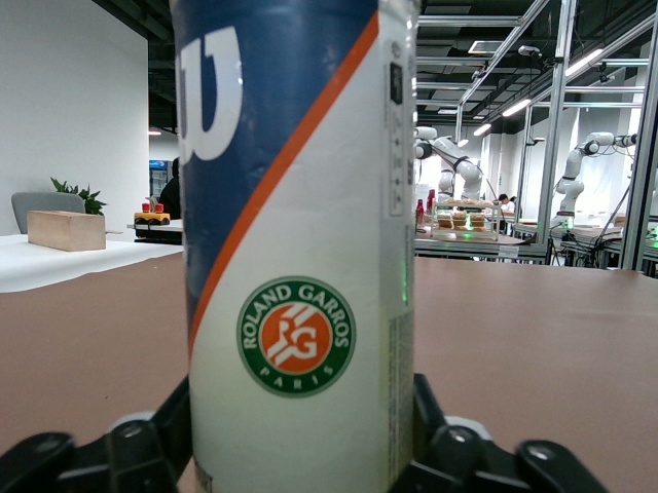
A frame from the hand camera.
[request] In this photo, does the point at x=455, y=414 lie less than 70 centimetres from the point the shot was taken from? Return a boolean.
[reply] True
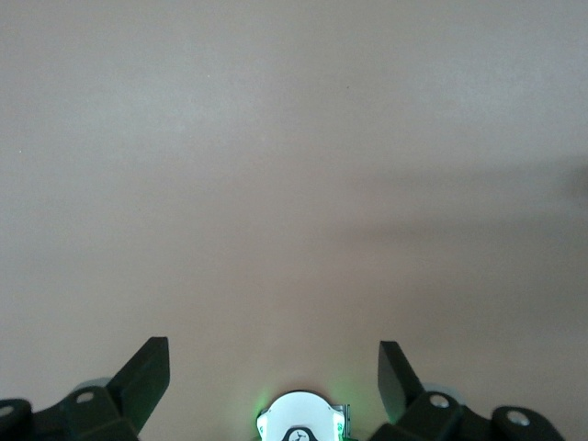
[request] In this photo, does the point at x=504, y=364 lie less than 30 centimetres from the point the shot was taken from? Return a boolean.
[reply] False
